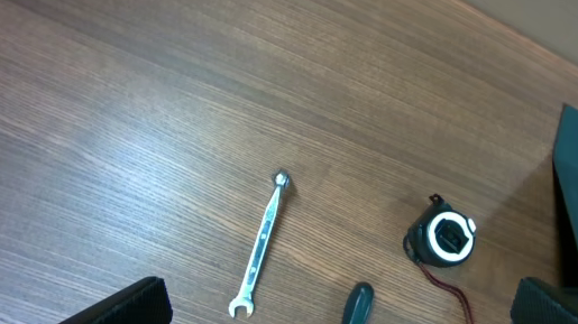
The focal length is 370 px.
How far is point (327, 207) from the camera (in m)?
0.35
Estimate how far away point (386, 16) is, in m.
0.43
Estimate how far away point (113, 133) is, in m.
0.32
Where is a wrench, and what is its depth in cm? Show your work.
Position in the image: (242, 301)
Opposite edges: (242, 304), (279, 169)
Size in pixels = sqrt((279 - 242)^2 + (304 - 169)^2) = 140 px
Actual size ≈ 12.1 cm
Distance = focal length * actual size / size in pixels = 370 * 12.1 / 140 = 32.0 cm
